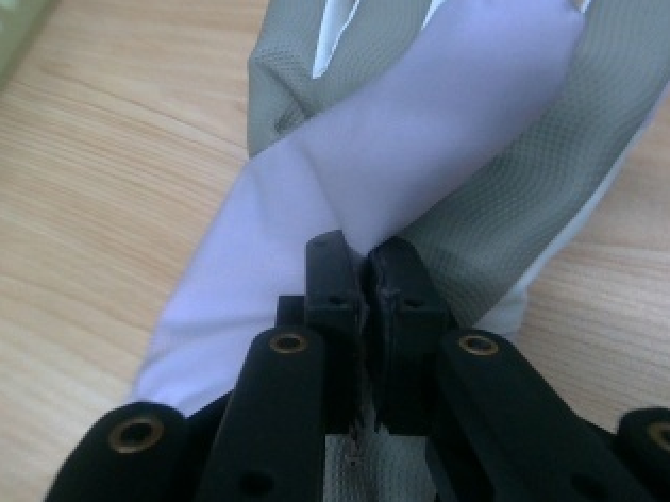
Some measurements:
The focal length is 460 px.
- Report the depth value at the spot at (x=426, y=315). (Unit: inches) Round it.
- Looks like 3 inches.
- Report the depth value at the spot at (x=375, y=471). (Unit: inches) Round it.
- Looks like 3 inches.
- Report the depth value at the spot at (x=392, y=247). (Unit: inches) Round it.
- Looks like 4 inches.
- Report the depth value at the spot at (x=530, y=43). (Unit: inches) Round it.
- Looks like 3 inches.
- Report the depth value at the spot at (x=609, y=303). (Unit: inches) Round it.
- Looks like 6 inches.
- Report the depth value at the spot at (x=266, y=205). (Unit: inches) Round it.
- Looks like 5 inches.
